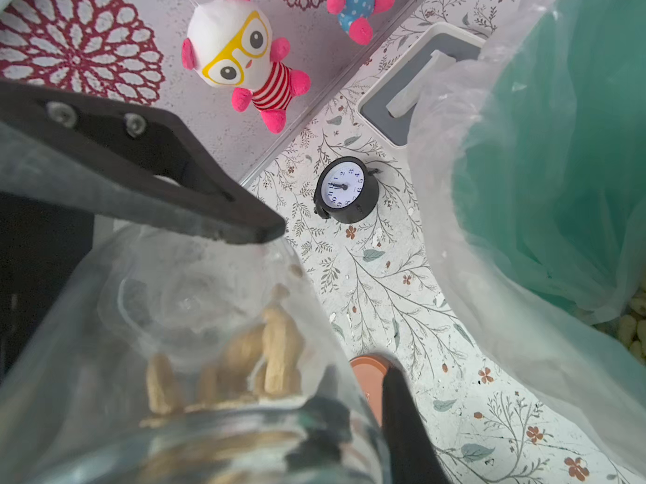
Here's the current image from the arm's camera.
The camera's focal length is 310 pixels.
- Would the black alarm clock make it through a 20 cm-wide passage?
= yes
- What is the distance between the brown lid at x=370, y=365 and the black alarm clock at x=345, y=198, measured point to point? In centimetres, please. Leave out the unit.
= 20.5
